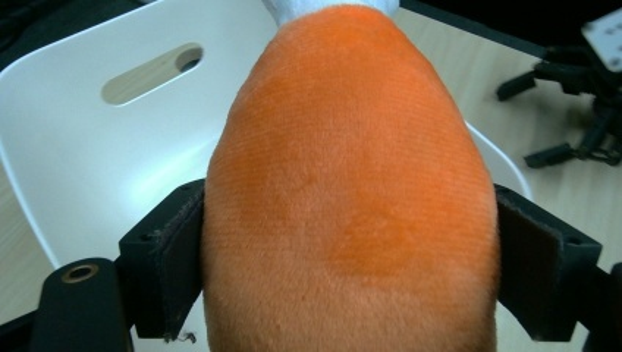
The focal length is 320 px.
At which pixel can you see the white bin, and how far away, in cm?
(90,147), 24.0 cm

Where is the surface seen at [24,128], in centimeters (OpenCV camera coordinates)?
(-16.6, -2.8, 18.3)

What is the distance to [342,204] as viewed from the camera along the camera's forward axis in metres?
0.062

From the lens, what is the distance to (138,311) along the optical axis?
0.217ft

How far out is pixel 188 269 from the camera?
7.5 centimetres

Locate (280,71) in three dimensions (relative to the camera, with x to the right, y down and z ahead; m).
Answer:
(-0.007, -0.024, 0.073)

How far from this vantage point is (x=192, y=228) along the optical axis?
76mm

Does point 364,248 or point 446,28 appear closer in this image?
point 364,248

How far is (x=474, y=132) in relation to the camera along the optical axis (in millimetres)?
170

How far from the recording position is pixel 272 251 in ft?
0.210

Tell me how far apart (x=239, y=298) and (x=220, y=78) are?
10.22 inches

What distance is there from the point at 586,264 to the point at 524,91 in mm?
378

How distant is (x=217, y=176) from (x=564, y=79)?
40.2 centimetres

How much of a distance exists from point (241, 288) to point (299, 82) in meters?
0.045

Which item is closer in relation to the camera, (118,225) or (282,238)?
(282,238)

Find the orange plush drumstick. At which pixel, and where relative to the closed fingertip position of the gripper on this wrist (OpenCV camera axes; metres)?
[345,192], offset (-0.003, -0.004, -0.051)

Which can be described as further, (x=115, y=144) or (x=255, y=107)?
(x=115, y=144)

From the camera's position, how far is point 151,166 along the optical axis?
0.295 metres

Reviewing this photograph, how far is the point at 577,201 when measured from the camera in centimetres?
32.4
